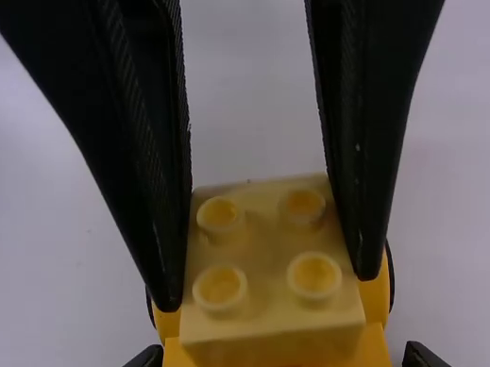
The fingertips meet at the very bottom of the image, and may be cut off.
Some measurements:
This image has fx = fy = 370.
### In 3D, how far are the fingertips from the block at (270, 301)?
3.2 centimetres

